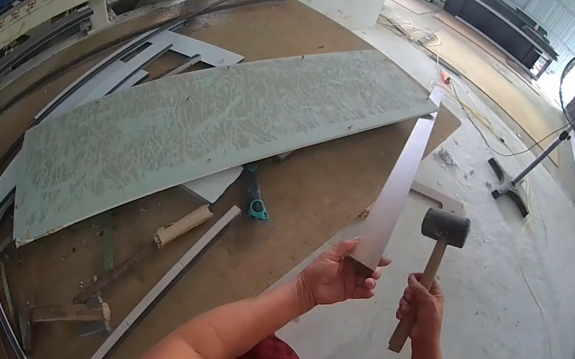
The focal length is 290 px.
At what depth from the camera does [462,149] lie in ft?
5.908

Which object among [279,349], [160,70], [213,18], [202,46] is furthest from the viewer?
[213,18]

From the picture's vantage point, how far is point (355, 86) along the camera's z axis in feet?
2.682

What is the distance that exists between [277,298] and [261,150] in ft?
1.116

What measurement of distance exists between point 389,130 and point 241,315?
64.0 centimetres

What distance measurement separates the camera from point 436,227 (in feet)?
1.472

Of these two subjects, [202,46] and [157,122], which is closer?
[157,122]

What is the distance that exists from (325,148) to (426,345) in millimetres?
490

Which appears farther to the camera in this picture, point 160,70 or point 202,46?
point 202,46

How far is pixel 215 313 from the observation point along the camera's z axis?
0.327m

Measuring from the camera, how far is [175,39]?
2.846 feet

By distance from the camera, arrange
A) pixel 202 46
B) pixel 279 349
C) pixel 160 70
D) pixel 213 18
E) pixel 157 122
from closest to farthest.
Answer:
pixel 279 349 → pixel 157 122 → pixel 160 70 → pixel 202 46 → pixel 213 18

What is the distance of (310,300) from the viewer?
1.282 feet

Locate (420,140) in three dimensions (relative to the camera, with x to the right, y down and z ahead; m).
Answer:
(0.336, -0.105, 0.677)

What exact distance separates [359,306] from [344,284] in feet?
2.544

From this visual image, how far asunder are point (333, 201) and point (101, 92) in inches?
27.79

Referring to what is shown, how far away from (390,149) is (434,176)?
0.986 m

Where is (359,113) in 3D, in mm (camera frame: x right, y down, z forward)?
(191, -180, 744)

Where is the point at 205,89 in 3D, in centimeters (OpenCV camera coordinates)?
(-21.8, -23.7, 71.1)

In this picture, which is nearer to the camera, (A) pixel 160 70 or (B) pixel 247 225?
(B) pixel 247 225

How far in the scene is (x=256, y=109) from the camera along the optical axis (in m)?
0.691

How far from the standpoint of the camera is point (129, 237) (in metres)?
0.496

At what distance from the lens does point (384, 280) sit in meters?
1.150
